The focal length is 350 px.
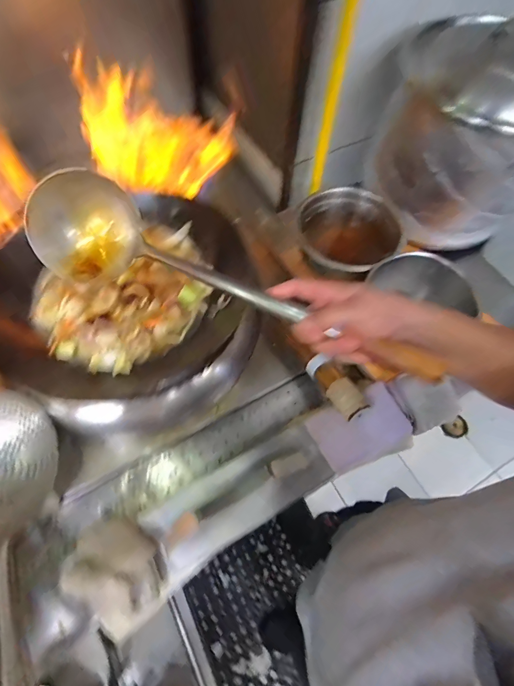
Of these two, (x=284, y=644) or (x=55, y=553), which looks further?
(x=284, y=644)

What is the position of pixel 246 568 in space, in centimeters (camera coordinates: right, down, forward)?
(-3.3, 73.1, 113.4)

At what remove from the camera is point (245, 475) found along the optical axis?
0.557m

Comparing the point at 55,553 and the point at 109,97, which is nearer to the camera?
the point at 55,553

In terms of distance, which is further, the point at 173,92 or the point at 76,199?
the point at 173,92

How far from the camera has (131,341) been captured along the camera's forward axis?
57.4cm

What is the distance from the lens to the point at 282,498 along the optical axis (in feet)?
1.792

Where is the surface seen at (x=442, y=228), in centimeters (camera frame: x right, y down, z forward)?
(38.0, -23.4, 71.4)

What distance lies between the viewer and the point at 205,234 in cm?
64.2

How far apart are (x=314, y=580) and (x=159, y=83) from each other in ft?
3.549

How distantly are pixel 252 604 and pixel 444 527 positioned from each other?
1043 millimetres

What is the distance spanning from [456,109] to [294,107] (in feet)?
0.838

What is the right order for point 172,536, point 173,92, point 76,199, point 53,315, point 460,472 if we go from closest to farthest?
1. point 76,199
2. point 172,536
3. point 53,315
4. point 173,92
5. point 460,472

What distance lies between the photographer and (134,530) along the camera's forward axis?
1.649 ft

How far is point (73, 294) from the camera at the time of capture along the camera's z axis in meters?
0.589

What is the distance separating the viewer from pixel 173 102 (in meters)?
0.871

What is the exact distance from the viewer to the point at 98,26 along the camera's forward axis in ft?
2.644

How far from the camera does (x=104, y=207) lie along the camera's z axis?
1.441ft

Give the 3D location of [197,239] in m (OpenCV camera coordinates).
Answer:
(-0.111, -0.192, 0.648)

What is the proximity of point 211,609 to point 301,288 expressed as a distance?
114.1 cm

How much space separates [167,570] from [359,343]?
41.2 cm

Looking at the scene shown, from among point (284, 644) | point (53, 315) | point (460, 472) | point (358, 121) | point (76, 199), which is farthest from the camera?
point (460, 472)

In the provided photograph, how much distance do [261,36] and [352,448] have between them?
0.703m
